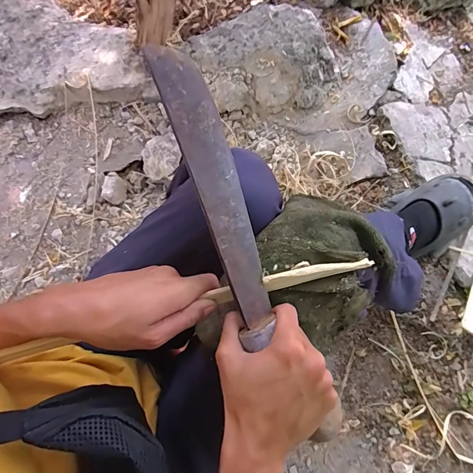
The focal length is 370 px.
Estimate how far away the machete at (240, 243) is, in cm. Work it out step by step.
Endpoints: (151, 43), (319, 441)
True size ~ 39.3 cm
Size in the image = sqrt((319 - 151)**2 + (441 - 43)**2) = 432 px
Depth = focal length * true size / size in the image = 370 * 39.3 / 432 = 33.7 cm
